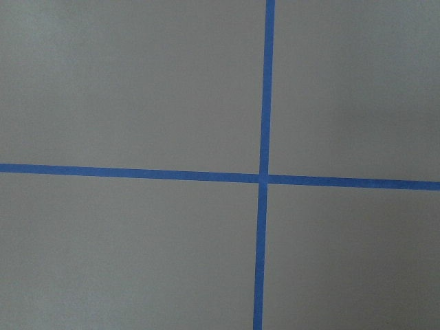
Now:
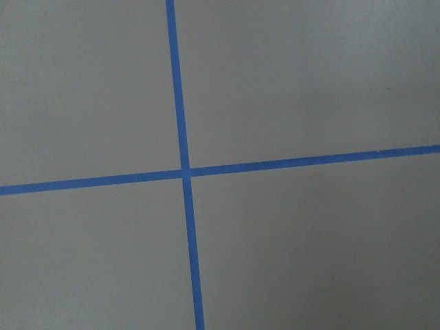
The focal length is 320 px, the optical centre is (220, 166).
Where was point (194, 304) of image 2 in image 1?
[254, 314]
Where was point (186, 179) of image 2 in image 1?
[263, 185]
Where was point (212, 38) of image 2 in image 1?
[312, 37]
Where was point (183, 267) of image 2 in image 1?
[247, 275]
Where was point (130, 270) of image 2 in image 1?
[194, 269]
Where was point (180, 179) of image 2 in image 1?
[256, 185]
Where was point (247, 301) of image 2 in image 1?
[308, 320]
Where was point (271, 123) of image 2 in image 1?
[363, 137]
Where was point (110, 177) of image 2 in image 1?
[185, 172]
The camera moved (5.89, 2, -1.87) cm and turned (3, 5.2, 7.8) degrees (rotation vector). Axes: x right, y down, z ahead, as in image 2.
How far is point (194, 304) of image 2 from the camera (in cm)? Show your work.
Match in image 1: (254, 314)
Lens distortion: small
Without the rotation = (254, 314) rotated by (-3, -5.2, -7.8) degrees = (247, 329)
Shift in x = 247 - 194 = 53 px
Pixels from centre = 247 - 220 = 27 px
Depth = (focal length * move right - pixels from centre * move ahead) / shift = (320 * 5.89 - 27 * (-1.87)) / 53 = (1884.8 - (-50.49)) / 53 = 1935.29 / 53 = 36.5 cm
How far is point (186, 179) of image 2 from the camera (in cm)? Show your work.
Match in image 1: (263, 185)
Lens distortion: small
Without the rotation = (263, 185) rotated by (-3, -5.2, -7.8) degrees = (237, 198)
Shift in x = 237 - 186 = 51 px
Pixels from centre = 237 - 220 = 17 px
Depth = (focal length * move right - pixels from centre * move ahead) / shift = (320 * 5.89 - 17 * (-1.87)) / 51 = (1884.8 - (-31.79)) / 51 = 1916.59 / 51 = 37.6 cm
